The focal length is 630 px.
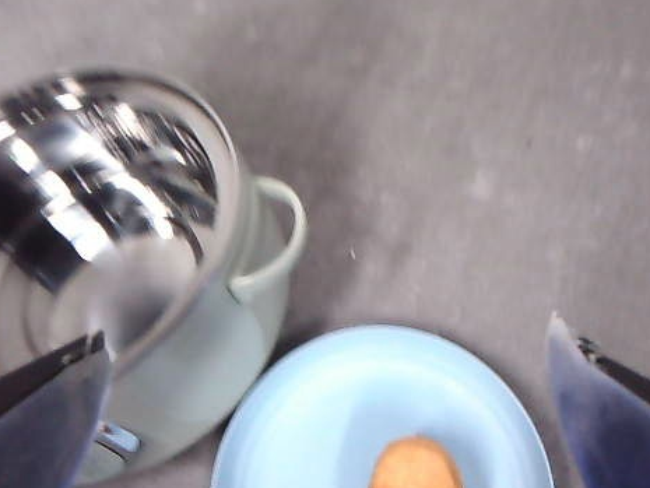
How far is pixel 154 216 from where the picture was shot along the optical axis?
1.618 ft

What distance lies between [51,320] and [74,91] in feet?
0.56

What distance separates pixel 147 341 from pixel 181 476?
0.469ft

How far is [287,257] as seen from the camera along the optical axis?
350 mm

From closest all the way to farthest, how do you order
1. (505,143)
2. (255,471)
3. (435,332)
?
(255,471) < (435,332) < (505,143)

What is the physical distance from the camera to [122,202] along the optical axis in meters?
0.49

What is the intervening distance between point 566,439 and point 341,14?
592 mm

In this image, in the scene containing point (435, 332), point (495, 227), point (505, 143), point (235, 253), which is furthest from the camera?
point (505, 143)

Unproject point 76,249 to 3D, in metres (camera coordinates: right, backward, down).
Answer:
(-0.193, -0.493, 0.004)

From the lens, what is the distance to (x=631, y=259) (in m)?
0.44

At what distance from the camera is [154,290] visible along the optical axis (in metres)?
0.48

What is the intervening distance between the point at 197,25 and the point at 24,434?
63.0cm

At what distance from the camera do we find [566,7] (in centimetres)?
57.3

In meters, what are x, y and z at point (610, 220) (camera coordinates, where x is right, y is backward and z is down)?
(0.207, -0.457, -0.017)

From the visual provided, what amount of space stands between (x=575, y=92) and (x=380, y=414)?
1.024 ft

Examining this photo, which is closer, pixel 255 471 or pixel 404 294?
pixel 255 471

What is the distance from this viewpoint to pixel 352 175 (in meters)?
0.52

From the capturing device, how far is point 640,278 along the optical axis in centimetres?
43.1

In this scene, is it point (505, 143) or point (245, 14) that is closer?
point (505, 143)

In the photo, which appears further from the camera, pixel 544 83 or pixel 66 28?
pixel 66 28

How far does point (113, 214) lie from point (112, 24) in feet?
0.95

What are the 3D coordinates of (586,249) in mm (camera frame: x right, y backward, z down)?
(186, -449, 4)

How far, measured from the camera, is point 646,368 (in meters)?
0.40
